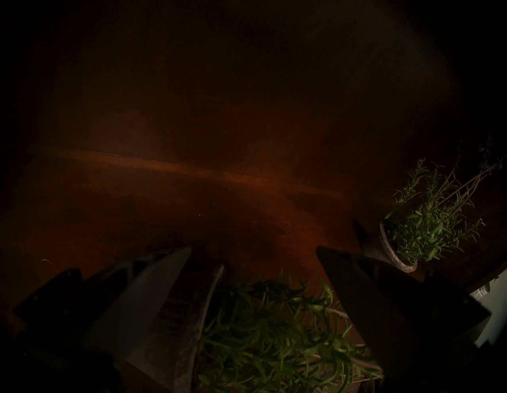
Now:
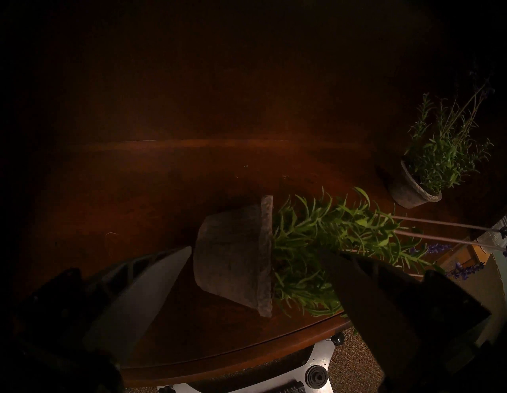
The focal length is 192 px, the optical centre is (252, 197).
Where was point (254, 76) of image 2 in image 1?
[238, 109]
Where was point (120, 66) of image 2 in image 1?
[89, 71]
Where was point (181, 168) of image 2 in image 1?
[137, 194]
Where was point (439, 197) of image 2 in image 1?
[414, 268]
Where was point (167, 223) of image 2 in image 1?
[104, 261]
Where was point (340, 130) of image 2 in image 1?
[323, 177]
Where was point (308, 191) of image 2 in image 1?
[276, 242]
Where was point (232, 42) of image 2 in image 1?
[218, 67]
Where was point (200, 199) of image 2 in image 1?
[149, 238]
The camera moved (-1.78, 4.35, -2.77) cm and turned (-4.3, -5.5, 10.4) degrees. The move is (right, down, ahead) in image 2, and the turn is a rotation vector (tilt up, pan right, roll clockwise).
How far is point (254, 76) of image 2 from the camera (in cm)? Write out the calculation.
In image 1: (238, 109)
Lens distortion: too large to triangulate
Depth by eye ≈ 24.5 cm
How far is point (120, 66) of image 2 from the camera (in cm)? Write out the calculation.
In image 1: (89, 71)
Lens distortion: too large to triangulate
Depth by eye ≈ 18.6 cm
